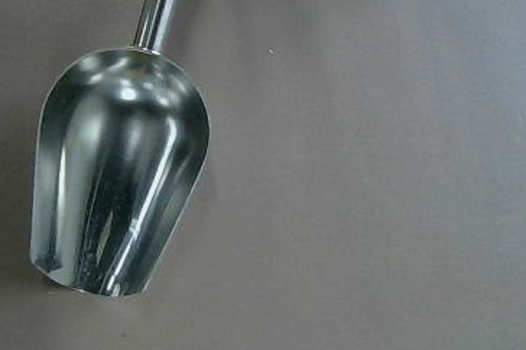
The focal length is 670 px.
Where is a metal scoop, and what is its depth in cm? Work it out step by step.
Location: (123, 130)
Edges: (60, 79), (203, 103)
Span in pixels = sqrt((203 - 60)**2 + (103 - 79)**2) = 145 px
Actual span ~ 8.1 cm
Distance from the camera = focal length * actual span / span in pixels = 670 * 8.1 / 145 = 37.4 cm
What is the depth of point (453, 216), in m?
0.430
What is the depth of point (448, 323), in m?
0.421
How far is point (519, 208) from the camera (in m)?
0.434
